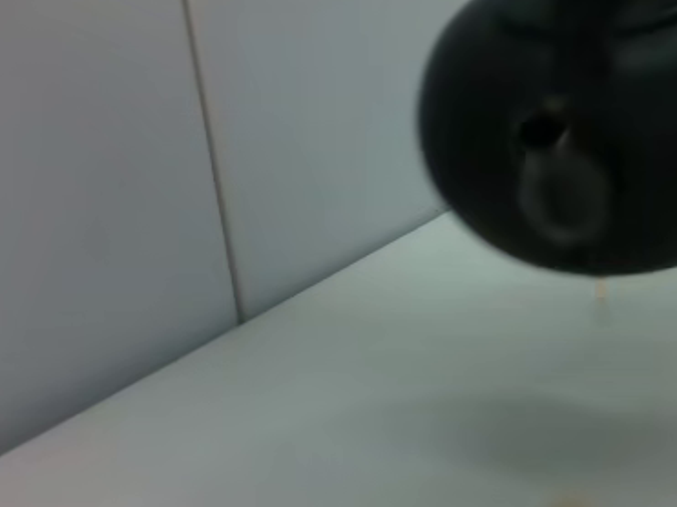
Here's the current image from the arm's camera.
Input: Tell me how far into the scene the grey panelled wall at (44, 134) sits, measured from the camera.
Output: 18.8 inches
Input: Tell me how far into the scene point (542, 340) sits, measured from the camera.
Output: 19.7 inches
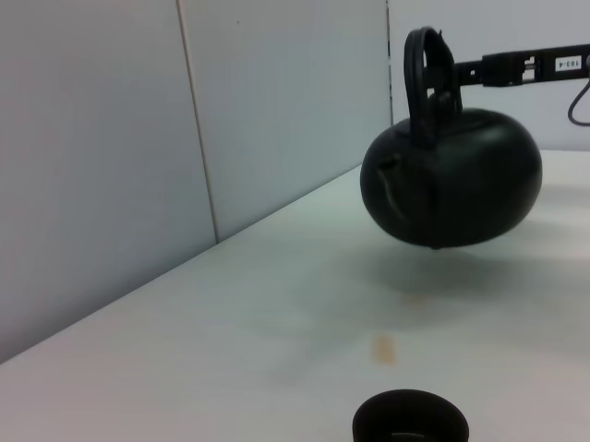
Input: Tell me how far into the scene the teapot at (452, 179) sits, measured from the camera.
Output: 13.6 inches
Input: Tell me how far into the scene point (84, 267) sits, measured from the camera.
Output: 18.1 inches
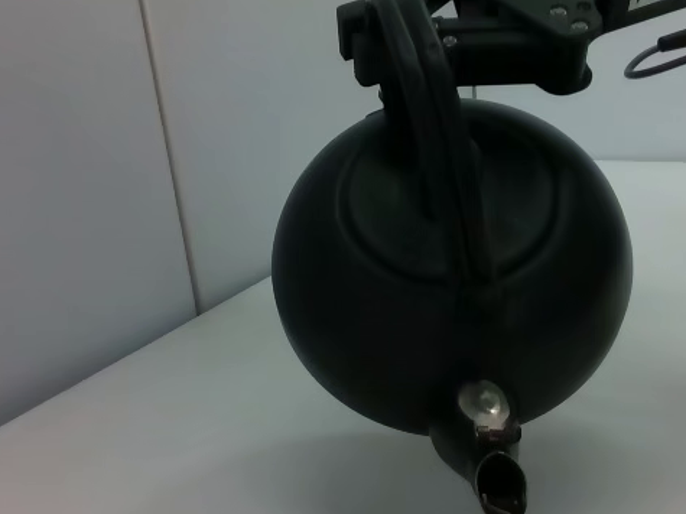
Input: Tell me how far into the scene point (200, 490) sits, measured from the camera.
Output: 14.5 inches
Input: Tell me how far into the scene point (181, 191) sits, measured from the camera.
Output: 21.5 inches
